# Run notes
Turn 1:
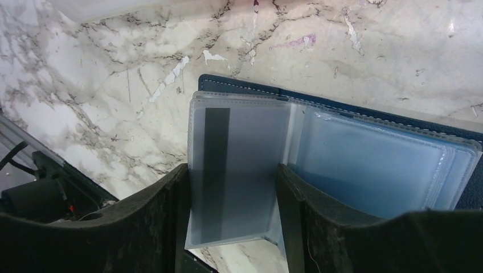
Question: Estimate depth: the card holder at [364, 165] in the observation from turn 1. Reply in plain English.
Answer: Estimated at 4.6 inches.

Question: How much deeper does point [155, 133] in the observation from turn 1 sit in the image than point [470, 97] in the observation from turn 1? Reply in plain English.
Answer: 4.6 inches.

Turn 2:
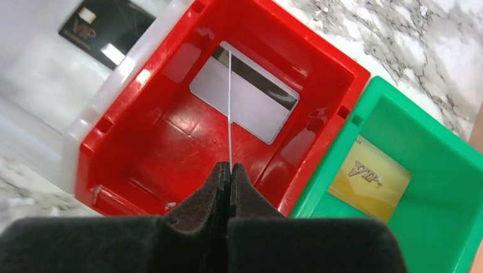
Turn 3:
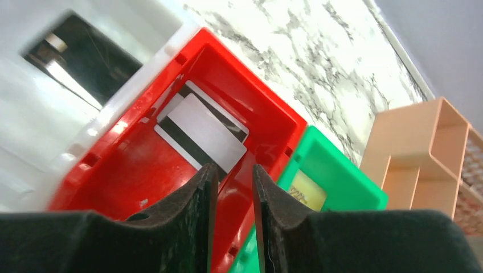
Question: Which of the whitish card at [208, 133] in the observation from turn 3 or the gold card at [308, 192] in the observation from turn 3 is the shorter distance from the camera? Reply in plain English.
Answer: The whitish card is closer to the camera.

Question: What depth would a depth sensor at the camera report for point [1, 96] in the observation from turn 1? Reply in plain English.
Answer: Looks like 17.3 inches.

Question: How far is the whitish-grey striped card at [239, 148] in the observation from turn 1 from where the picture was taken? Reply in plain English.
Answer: It's roughly 5.3 inches from the lens.

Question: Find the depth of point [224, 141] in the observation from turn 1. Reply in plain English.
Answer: The camera is 5.2 inches from point [224, 141] in the observation from turn 1.

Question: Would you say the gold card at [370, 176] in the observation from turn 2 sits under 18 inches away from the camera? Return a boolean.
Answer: true

